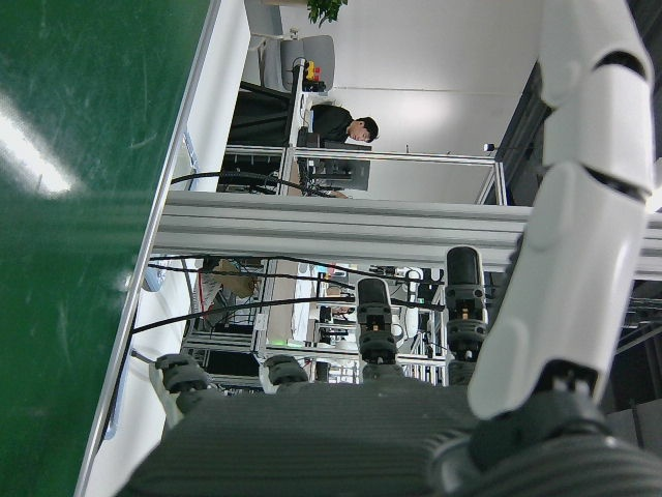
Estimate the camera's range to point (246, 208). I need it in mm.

Estimated at 479 mm.

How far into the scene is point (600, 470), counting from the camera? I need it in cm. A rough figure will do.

Somewhere near 12 cm.

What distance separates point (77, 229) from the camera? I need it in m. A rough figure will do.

It's 0.23 m away.

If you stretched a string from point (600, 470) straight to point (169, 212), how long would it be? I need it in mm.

I get 434 mm.

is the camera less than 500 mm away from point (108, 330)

Yes

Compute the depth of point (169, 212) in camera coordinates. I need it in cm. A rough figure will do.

The depth is 48 cm.

